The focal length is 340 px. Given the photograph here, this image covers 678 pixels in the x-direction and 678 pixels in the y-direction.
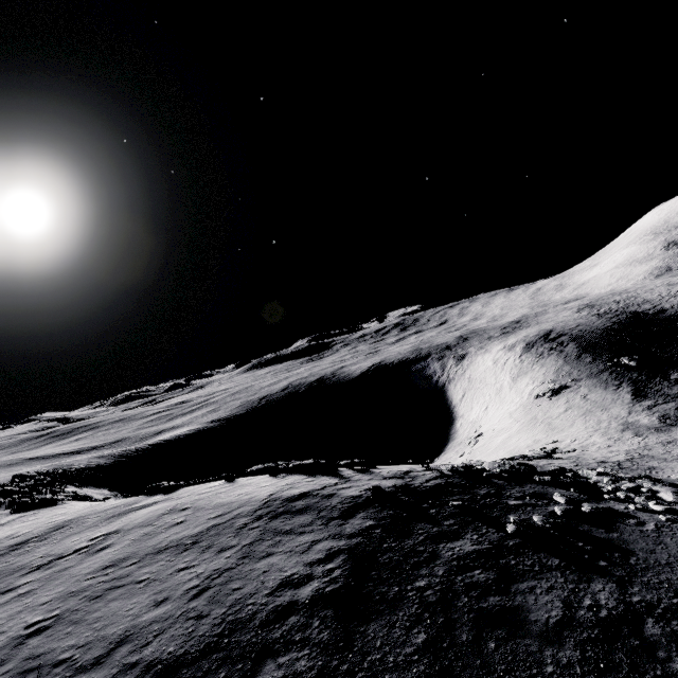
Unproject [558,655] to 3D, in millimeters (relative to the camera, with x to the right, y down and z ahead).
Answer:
(4825, 6941, 7441)

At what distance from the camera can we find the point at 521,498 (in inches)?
595

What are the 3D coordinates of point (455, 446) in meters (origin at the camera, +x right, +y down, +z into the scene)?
(21.45, 19.88, 62.69)

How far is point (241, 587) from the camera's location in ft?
33.8

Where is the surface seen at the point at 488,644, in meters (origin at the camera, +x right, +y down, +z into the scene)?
(3.45, 7.04, 7.81)

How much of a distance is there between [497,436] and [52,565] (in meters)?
54.2

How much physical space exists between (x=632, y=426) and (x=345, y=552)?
39.5m

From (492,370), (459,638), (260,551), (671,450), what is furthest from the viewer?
(492,370)

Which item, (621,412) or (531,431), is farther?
(531,431)

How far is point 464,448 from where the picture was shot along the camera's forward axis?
58.9 meters

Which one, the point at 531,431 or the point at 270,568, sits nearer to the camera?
the point at 270,568

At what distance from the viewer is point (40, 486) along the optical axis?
40562mm

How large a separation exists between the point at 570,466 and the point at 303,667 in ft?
70.7

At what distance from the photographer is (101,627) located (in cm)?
976

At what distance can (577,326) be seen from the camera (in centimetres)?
6931

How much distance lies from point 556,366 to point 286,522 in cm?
6062

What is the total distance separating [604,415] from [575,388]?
1076cm

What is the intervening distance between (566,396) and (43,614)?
5896cm

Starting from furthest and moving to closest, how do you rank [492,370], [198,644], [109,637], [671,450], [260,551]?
1. [492,370]
2. [671,450]
3. [260,551]
4. [109,637]
5. [198,644]

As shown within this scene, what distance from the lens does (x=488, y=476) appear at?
1805cm

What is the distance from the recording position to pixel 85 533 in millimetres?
17047

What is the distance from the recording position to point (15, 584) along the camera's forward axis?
1347 centimetres

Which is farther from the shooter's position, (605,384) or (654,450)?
(605,384)
